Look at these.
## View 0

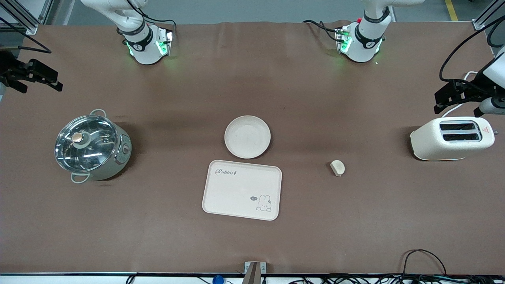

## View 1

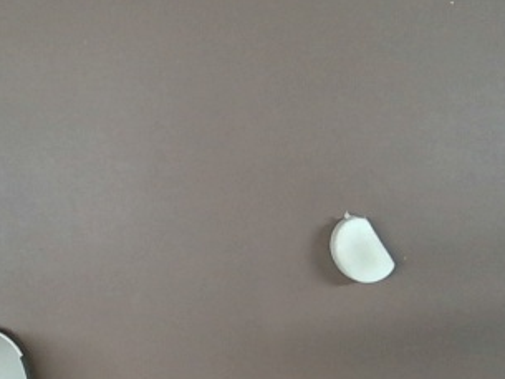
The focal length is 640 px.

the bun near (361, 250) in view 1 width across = 4.7 centimetres
